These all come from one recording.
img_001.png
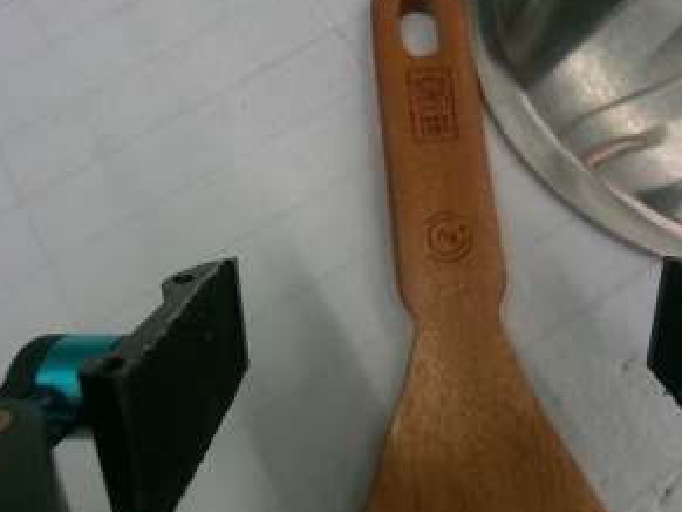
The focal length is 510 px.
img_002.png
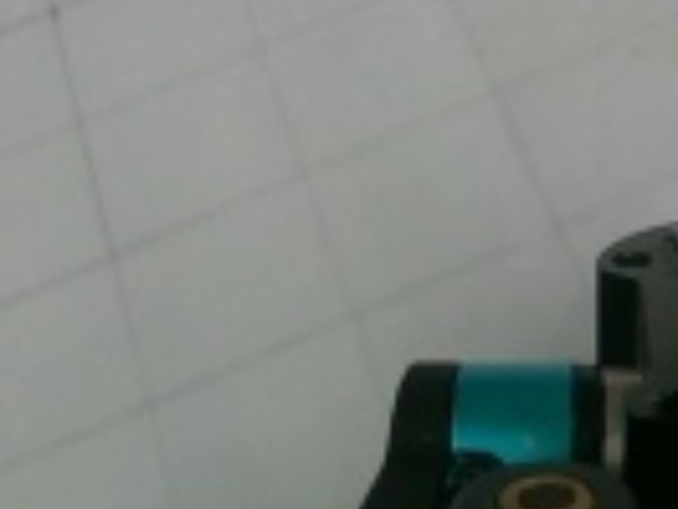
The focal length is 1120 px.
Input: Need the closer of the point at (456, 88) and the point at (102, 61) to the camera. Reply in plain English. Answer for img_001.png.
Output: the point at (456, 88)
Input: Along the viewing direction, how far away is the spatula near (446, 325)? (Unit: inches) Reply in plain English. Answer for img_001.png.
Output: I'd say 4.3 in.
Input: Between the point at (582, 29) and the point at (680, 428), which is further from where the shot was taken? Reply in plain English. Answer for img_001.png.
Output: That's the point at (582, 29).
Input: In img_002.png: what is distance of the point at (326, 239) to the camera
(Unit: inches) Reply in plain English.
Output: It's about 5.1 in away.
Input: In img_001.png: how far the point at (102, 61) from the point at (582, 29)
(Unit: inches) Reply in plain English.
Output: Approximately 5.1 in.
